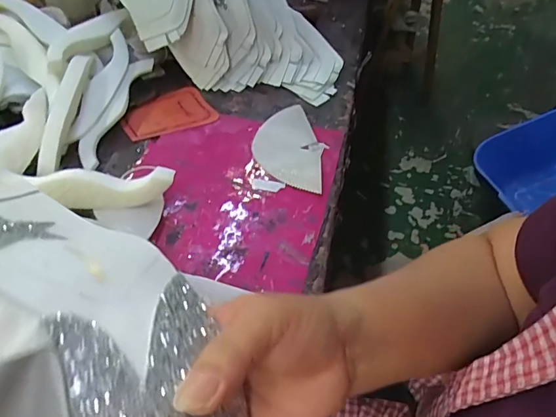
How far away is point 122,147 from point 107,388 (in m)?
0.388

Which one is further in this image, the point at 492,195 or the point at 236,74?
the point at 492,195

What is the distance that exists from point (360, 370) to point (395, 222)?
1.161 m

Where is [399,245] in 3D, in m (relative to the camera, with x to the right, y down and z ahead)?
(0.360, 0.110, 1.315)

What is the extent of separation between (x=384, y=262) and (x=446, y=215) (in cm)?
29.2

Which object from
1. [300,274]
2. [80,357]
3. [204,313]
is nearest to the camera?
[80,357]

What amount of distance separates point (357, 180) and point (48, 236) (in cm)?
131.2

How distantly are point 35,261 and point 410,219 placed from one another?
4.237 ft

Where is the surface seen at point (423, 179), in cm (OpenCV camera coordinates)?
(49.4, -9.9, 150.5)

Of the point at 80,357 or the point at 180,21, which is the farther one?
the point at 180,21

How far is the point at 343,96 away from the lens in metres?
0.604

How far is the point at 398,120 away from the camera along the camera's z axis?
1.723 meters

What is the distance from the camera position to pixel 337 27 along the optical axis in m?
0.704

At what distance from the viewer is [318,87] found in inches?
23.81

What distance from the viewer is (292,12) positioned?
0.636 metres

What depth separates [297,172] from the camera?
49.1 centimetres

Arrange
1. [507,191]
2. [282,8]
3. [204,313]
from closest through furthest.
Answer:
1. [204,313]
2. [282,8]
3. [507,191]

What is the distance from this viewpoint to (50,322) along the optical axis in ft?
0.598

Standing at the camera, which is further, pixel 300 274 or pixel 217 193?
pixel 217 193

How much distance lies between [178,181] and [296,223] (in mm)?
134

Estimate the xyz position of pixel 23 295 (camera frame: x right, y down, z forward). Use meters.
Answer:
(-0.107, 0.037, 0.187)

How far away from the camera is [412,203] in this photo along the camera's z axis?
1433mm

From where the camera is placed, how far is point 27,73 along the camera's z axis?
0.541 meters
